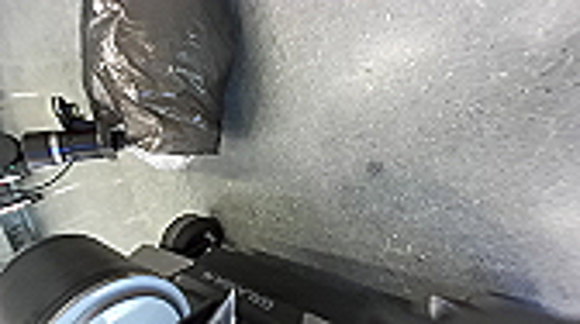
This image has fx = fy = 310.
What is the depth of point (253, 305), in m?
0.396
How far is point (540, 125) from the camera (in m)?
0.300
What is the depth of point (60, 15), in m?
0.931
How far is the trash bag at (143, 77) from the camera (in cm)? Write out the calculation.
True span ≈ 20.1 cm
Endpoints: (84, 77), (222, 77)
Span in pixels = 222 − 84 = 138 px
Depth = focal length × true span / span in pixels = 310 × 20.1 / 138 = 45.2 cm
